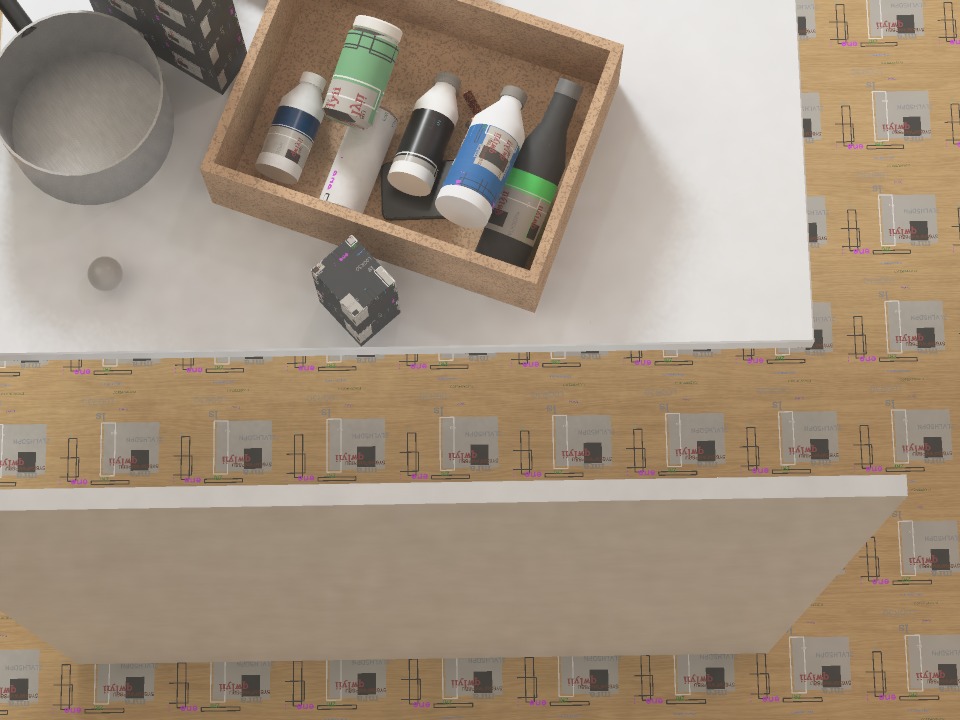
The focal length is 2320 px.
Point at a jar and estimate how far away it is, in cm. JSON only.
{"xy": [362, 72], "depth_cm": 262.7}
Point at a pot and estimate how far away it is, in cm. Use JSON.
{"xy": [82, 105], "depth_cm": 274.4}
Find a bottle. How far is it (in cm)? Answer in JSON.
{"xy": [426, 137], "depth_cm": 266.9}
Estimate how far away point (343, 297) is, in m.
2.55
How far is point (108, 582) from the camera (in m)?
2.57
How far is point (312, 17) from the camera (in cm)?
277.1
